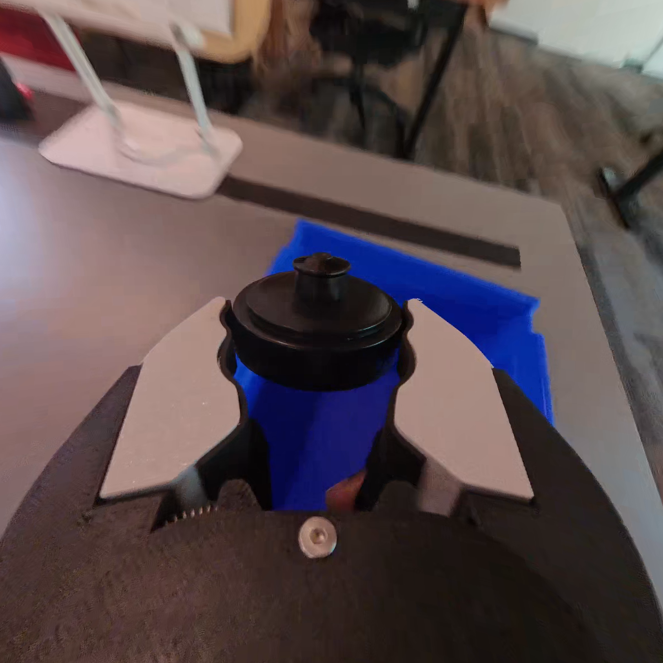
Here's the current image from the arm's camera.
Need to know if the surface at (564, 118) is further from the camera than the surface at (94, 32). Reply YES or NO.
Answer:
YES
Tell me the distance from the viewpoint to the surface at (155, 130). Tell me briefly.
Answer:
It's 44 cm away.
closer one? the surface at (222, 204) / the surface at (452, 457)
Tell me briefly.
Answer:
Closer: the surface at (452, 457)
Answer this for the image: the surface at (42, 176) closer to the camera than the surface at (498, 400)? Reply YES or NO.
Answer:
NO
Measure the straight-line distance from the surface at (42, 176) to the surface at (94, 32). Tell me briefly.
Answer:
My estimate is 265 cm.
